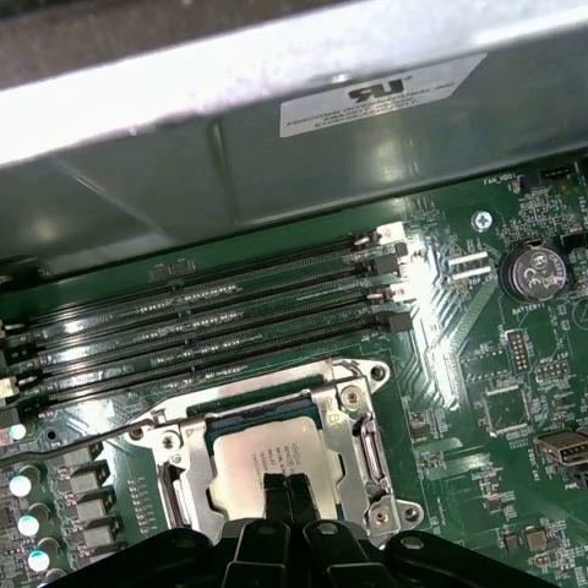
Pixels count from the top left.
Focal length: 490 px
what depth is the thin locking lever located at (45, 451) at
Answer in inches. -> 7.2
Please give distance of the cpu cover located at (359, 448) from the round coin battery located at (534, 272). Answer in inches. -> 3.6
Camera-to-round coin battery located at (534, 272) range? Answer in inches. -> 7.0
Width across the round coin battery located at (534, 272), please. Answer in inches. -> 0.9
